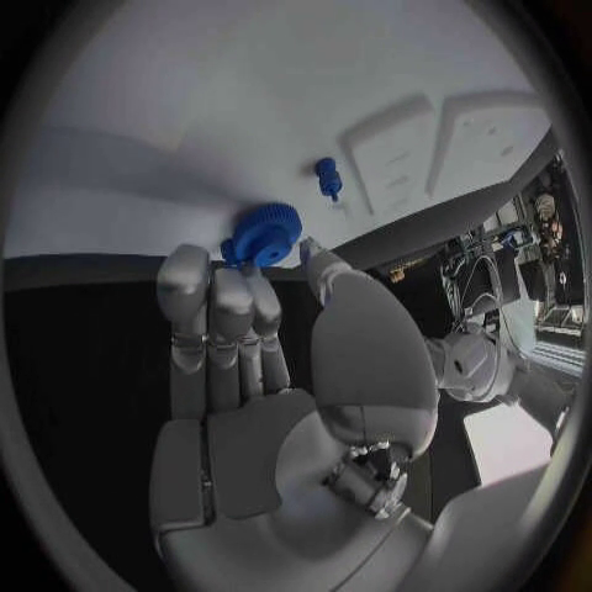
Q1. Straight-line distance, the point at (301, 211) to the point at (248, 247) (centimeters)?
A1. 5.1 centimeters

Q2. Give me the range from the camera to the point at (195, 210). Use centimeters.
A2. 9.4 centimeters

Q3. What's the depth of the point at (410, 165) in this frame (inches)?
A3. 3.4 inches

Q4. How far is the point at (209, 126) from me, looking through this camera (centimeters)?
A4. 5.0 centimeters

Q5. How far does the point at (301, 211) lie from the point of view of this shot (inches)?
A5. 5.3 inches

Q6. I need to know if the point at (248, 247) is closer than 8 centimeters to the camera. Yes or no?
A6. no

